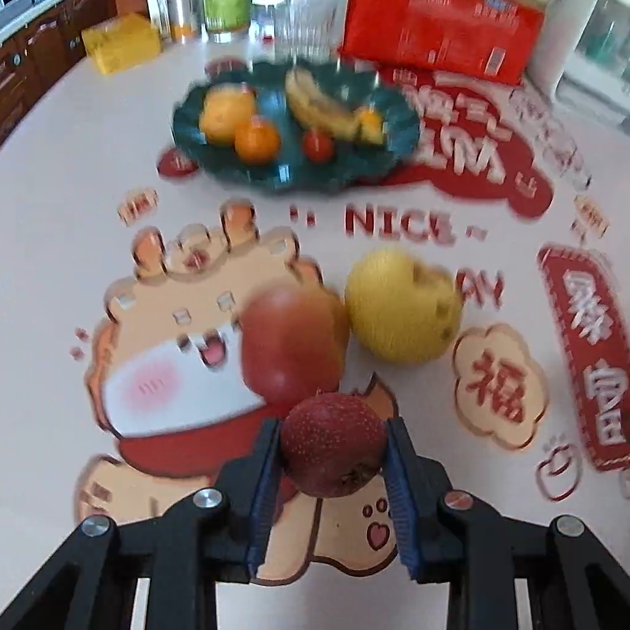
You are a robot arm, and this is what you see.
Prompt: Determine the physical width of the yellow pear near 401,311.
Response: 6.9cm

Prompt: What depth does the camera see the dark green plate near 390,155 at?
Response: 29.7cm

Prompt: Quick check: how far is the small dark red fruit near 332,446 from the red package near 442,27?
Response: 52.0cm

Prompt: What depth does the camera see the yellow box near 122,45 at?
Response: 35.6cm

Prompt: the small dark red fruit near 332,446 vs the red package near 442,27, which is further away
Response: The red package

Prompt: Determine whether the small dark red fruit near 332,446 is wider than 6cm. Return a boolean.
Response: False

